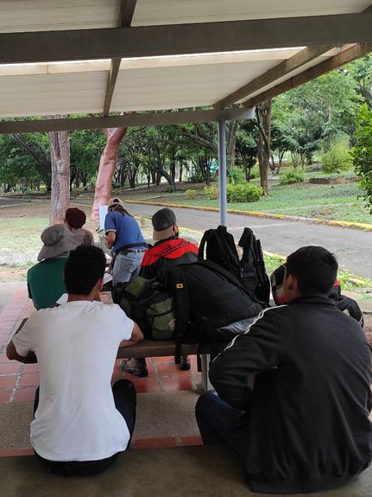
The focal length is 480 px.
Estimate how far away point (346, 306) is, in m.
3.502
